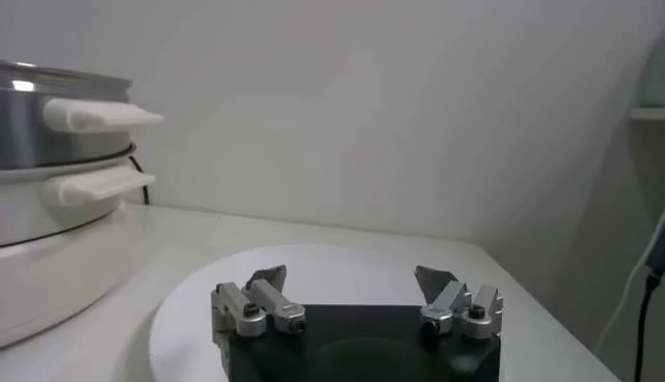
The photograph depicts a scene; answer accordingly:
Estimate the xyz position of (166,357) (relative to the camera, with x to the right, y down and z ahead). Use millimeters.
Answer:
(-129, 126, 258)

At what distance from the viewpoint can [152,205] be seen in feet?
2.086

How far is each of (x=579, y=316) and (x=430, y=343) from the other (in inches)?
30.50

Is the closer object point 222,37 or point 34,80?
point 34,80

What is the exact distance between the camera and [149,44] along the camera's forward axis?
1.887ft

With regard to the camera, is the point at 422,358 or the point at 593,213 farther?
the point at 593,213

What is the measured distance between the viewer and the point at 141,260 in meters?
0.435

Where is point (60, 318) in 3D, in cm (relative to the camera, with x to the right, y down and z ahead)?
(-24.3, 11.1, 29.8)

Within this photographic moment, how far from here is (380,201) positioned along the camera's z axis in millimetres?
644

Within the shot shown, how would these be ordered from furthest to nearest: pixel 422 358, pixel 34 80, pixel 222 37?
pixel 222 37
pixel 34 80
pixel 422 358

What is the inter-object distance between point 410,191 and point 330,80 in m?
0.249

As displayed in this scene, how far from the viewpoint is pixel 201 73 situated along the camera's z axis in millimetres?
586

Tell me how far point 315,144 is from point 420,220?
24.7 centimetres

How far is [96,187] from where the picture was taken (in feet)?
0.894

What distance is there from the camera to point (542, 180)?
0.638 metres

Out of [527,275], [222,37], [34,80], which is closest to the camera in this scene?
[34,80]

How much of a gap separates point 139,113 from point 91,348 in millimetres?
205

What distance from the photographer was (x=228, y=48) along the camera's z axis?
0.575 meters

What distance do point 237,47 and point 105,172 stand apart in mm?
360

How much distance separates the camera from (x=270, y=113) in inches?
23.66

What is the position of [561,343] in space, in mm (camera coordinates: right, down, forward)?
(249, 167, 373)

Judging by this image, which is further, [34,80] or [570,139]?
[570,139]

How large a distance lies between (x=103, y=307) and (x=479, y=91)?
0.620m
